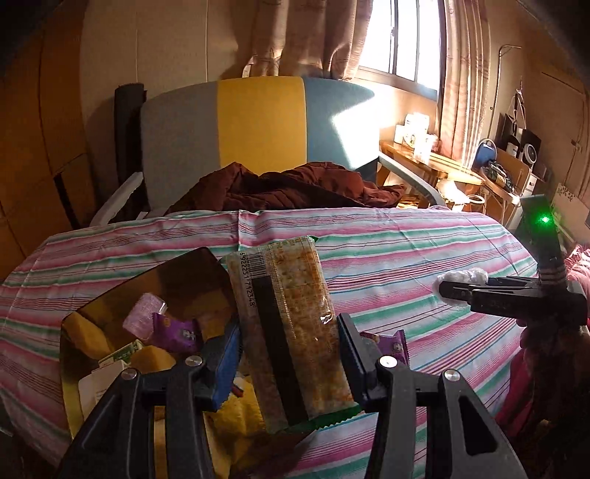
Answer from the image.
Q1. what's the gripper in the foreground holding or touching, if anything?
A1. it's holding a long clear packet of what look like crackers.

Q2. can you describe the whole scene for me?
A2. a surface covered in a pink, green and white striped sheet fills the middle of a room, with an open box of packets and yellow items on it. black gripper jaws are in the foreground and another black gripper with a green light comes in from the right. behind are a grey, yellow and blue backrest, a dark reddish-brown cloth, a bright window with curtains and a cluttered wooden table.

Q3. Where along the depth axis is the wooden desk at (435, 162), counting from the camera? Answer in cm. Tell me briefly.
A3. The camera is separated from the wooden desk at (435, 162) by 97.3 cm.

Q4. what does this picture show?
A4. a black gripper is at work over a striped sheet with a box of snacks on it, while another gripper reaches in from the right of a sunlit room.

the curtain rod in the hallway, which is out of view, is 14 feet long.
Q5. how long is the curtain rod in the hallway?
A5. it's 14 feet long.

